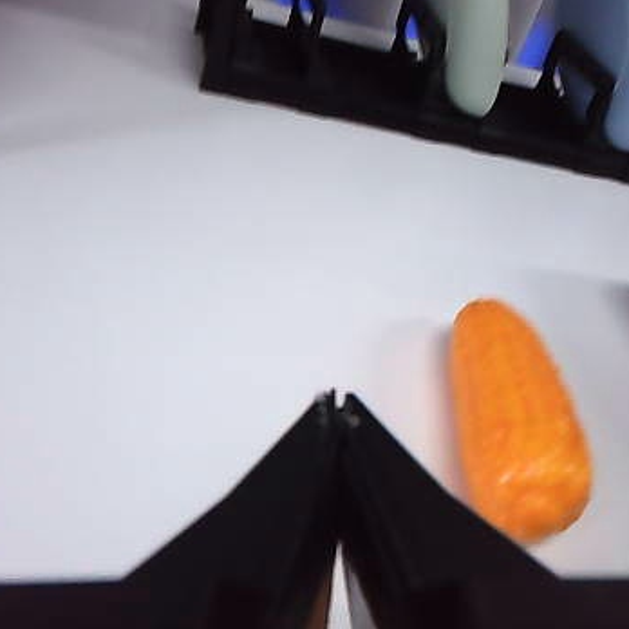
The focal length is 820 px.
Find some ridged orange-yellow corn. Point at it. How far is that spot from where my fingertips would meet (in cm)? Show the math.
Where the fingertips would meet: pixel (336, 421), depth ~ 13.3 cm
Ridged orange-yellow corn: pixel (526, 461), depth ~ 30.2 cm
Forward = object depth - fingertip depth = 30.2 - 13.3 = 16.9 cm
Right of the fingertips ~ 7.0 cm
Down from the fingertips ~ 4.9 cm
Straight-line distance = sqrt(forward**2 + right**2 + down**2) = sqrt(16.9**2 + 7.0**2 + 4.9**2) = 18.9 cm
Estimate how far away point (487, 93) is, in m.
0.586
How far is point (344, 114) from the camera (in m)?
0.588
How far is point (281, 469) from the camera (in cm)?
10.2
